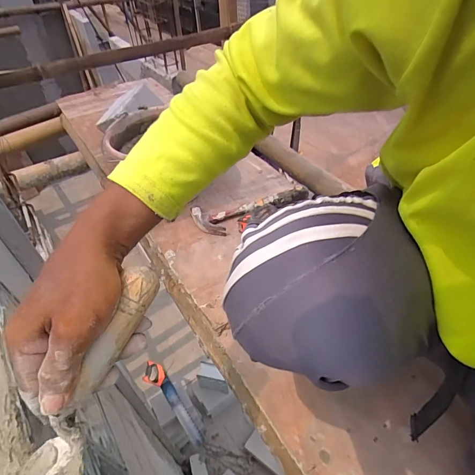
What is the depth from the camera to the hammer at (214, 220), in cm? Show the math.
Edge pixels: (193, 220), (311, 196)
True span across the view ≈ 26.8 cm
Span in pixels = √((311 − 193)² + (220 − 196)²) = 120 px
Focal length ≈ 330 px
Depth = focal length × true span ÷ span in pixels = 330 × 26.8 ÷ 120 = 73.7 cm
